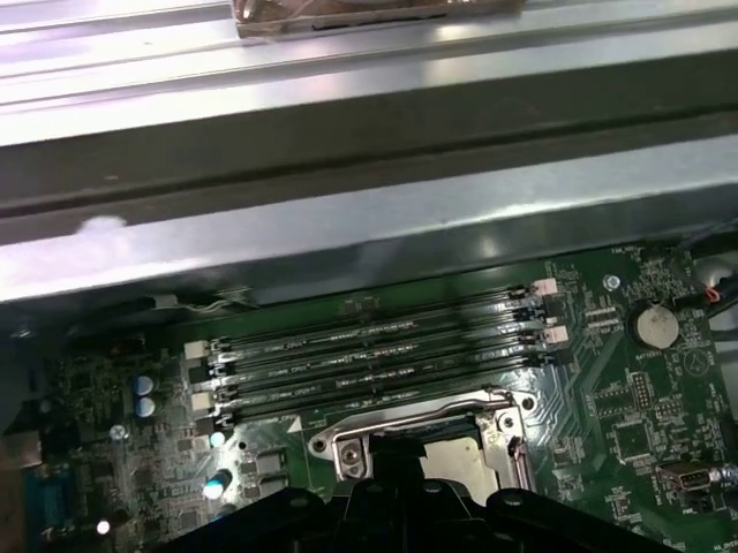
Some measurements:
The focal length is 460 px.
**Question:** Estimate the distance between the camera and the spot at pixel 391,78.
[a] 35.3 centimetres
[b] 24.8 centimetres
**Answer:** [b] 24.8 centimetres

**Question:** Distance of the spot at pixel 612,164 from the lens?
[a] 9.2 centimetres
[b] 6.1 centimetres
[c] 14.0 centimetres
[d] 21.3 centimetres
**Answer:** [b] 6.1 centimetres

**Question:** Is the spot at pixel 580,281 set back farther from the camera than the spot at pixel 383,509?
[a] No
[b] Yes
**Answer:** [b] Yes

**Question:** depth of the spot at pixel 240,342
[a] 10.4 centimetres
[b] 20.1 centimetres
**Answer:** [b] 20.1 centimetres

**Question:** Looking at this photo, what's the depth of the spot at pixel 653,380?
[a] 37.4 centimetres
[b] 21.3 centimetres
**Answer:** [b] 21.3 centimetres

